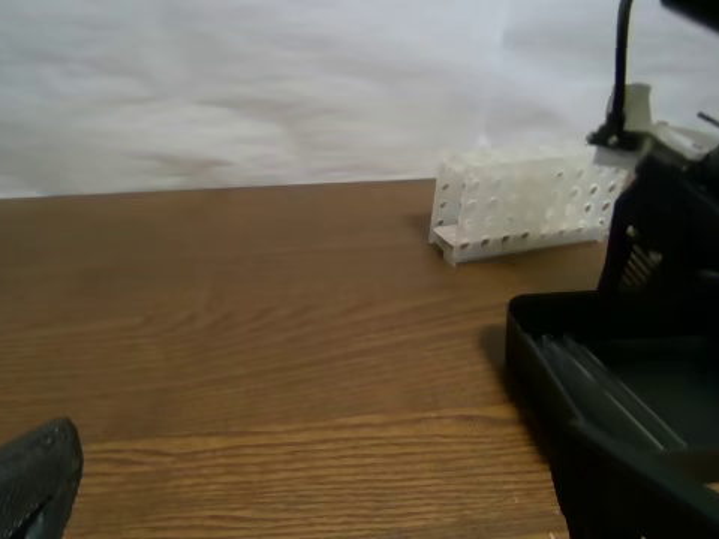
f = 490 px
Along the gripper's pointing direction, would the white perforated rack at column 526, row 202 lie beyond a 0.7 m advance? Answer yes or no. No.
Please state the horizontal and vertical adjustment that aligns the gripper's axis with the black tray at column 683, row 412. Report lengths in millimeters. To center the black tray at column 683, row 412 on the tool axis, the gripper moves 232 mm right and 144 mm down.
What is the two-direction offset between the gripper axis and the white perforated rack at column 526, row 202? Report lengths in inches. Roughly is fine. To line the gripper up with the white perforated rack at column 526, row 202 in its own frame, it should move 7 in right and 3 in down.
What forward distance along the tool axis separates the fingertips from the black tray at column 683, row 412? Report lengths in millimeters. The forward distance from the fingertips along the gripper's axis to the black tray at column 683, row 412 is 172 mm.
